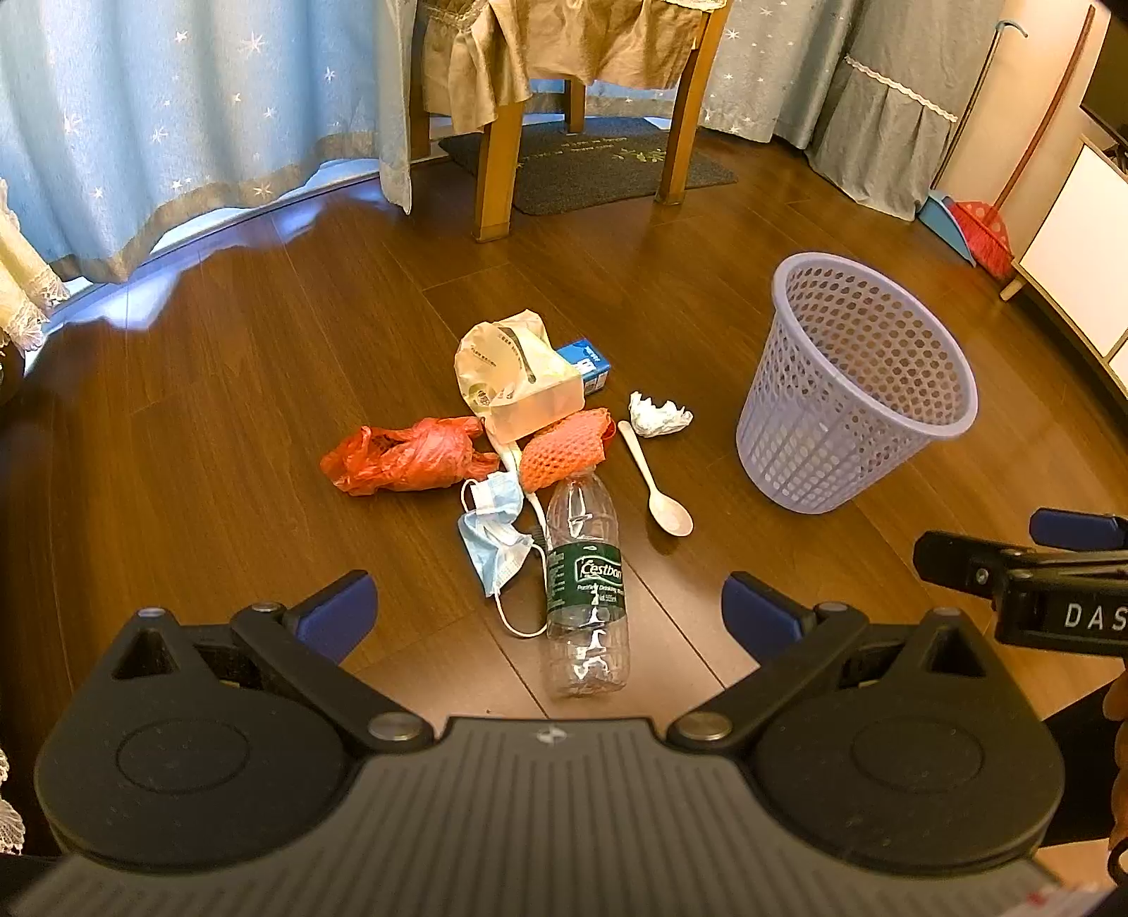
Operator: Which side of the image would the tissue move toward on its way to the orange plastic bag seen at <432, 453>, the left or the right?
1: left
2: right
Robot: 1
Operator: Is a gripper opening of 3 centimeters too small to fit around the orange plastic bag seen at <432, 453>?
1: No
2: Yes
Robot: 2
Operator: On screen, must the tissue move down or up to reach the tan cloth seen at <483, 49>?
1: down
2: up
Robot: 2
Operator: On the screen, to get to the tan cloth seen at <483, 49>, which vertical direction does the orange plastic bag seen at <432, 453> need to take?
1: down
2: up
Robot: 2
